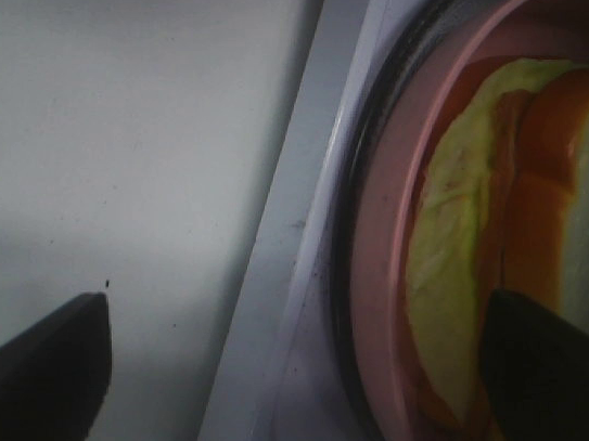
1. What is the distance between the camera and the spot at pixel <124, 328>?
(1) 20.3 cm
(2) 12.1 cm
1
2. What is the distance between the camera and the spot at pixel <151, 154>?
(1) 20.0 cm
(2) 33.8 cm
1
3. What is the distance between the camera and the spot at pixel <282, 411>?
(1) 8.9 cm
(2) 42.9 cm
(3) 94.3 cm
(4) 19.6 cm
4
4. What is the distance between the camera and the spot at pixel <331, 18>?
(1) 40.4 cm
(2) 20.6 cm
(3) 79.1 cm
2
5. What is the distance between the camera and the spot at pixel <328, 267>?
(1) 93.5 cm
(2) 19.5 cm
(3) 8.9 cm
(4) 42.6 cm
2
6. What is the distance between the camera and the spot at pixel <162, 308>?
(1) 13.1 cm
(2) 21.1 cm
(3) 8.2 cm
2
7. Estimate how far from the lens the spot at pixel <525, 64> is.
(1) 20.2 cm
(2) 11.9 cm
1
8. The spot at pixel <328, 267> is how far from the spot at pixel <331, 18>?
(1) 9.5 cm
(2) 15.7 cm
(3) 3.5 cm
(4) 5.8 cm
1
